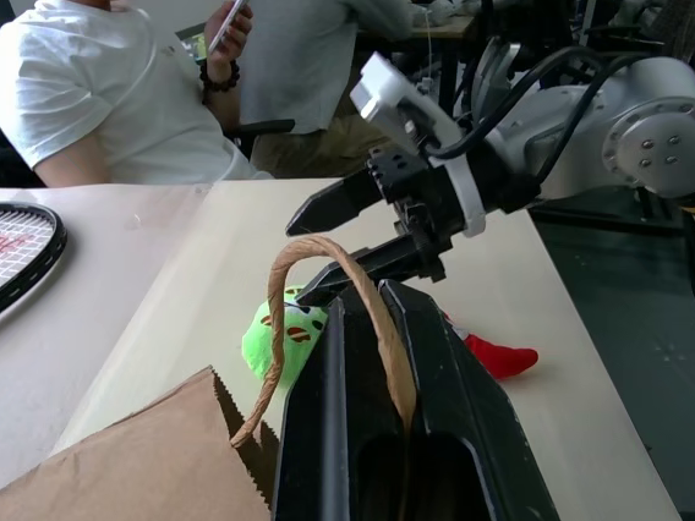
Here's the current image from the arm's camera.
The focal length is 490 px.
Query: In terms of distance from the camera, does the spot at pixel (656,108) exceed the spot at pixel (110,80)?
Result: No.
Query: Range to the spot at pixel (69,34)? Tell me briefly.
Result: The estimated depth of the spot at pixel (69,34) from the camera is 30.7 inches.
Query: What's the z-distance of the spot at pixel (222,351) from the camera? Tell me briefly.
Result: The spot at pixel (222,351) appears at a camera distance of 14.7 inches.
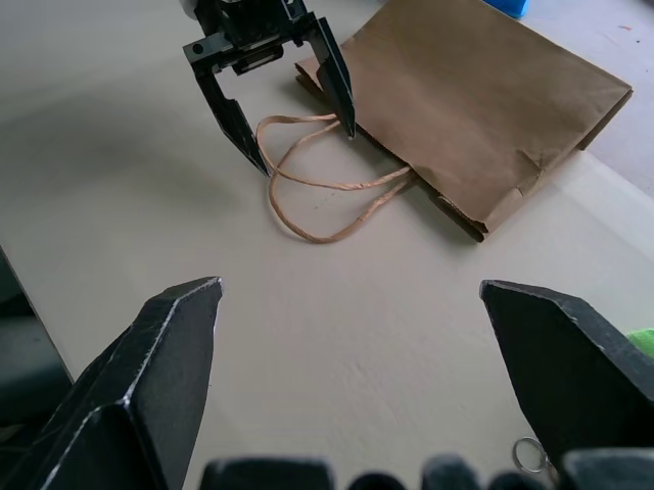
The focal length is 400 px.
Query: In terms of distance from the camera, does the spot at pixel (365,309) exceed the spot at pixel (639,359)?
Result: Yes.
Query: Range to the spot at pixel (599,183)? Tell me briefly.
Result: The estimated depth of the spot at pixel (599,183) from the camera is 11.4 inches.
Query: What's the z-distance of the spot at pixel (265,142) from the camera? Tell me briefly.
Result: The spot at pixel (265,142) appears at a camera distance of 11.2 inches.
